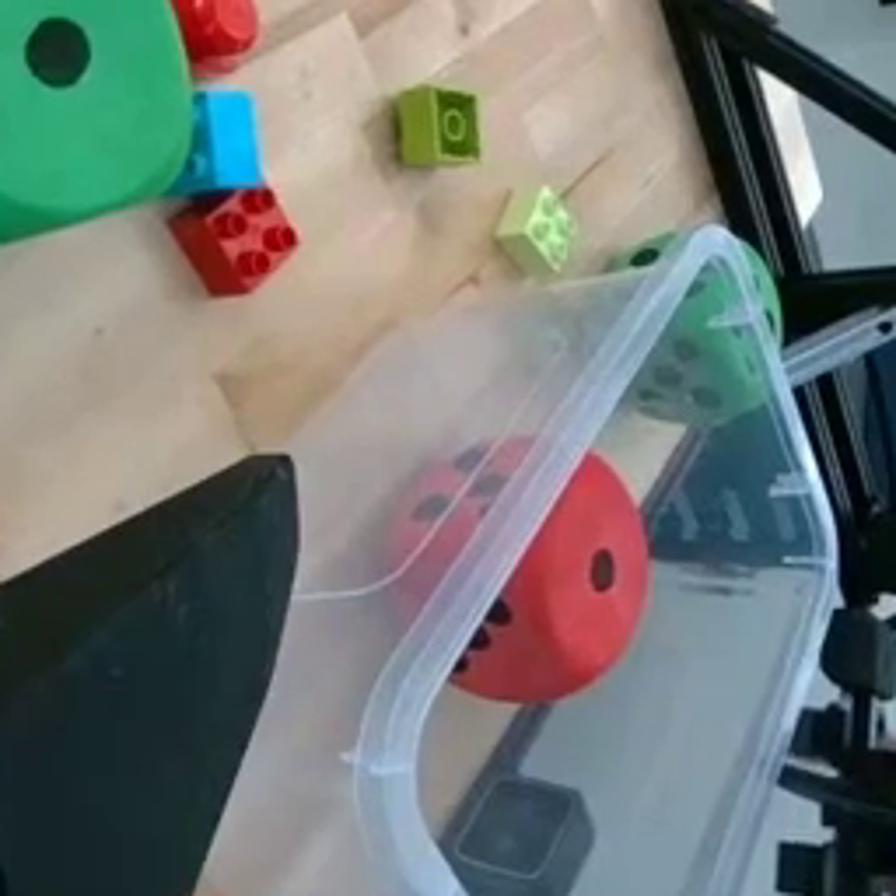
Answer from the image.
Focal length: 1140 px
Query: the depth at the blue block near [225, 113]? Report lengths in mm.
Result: 371
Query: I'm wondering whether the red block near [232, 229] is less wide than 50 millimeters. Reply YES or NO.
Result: YES
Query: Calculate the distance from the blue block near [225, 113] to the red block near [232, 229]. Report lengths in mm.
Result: 39
